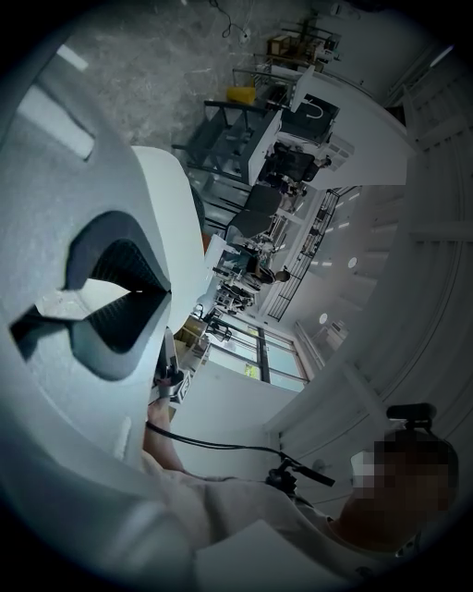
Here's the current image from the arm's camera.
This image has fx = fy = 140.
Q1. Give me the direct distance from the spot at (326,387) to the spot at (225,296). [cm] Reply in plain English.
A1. The distance from the spot at (326,387) to the spot at (225,296) is 455 cm.

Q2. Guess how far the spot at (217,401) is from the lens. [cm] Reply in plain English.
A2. In this image, the depth of the spot at (217,401) is roughly 235 cm.

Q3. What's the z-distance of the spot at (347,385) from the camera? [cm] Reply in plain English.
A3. Relative to the camera, the spot at (347,385) sits at a depth of 138 cm.

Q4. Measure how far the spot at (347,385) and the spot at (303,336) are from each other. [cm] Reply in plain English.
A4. The actual distance between the spot at (347,385) and the spot at (303,336) is close to 513 cm.

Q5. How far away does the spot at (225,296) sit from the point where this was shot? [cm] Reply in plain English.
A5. The distance from the camera to the spot at (225,296) is 558 cm.

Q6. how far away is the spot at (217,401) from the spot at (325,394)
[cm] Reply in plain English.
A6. The segment joining the spot at (325,394) and the spot at (217,401) has a length of 195 cm.

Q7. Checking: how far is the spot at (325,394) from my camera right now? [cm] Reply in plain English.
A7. The photo places the spot at (325,394) at a depth of 157 cm.

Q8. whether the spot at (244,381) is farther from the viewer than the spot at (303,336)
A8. no

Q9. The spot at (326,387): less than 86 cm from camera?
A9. no

